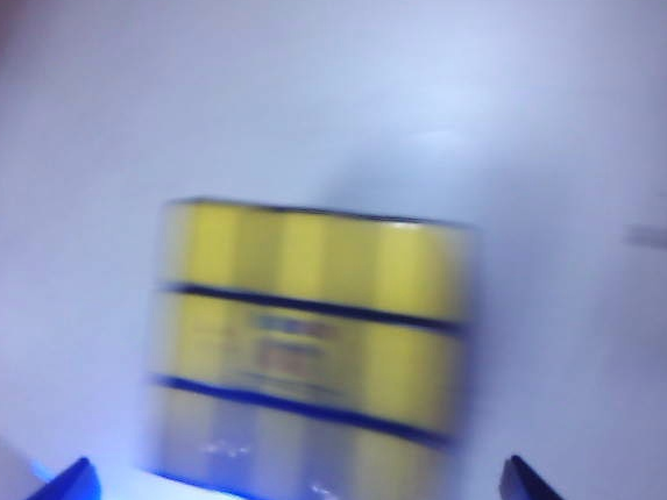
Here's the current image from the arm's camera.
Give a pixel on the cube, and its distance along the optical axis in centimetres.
(309, 368), 10.2 centimeters
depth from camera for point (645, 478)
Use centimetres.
Point (645, 478) sits about 13.3 centimeters away.
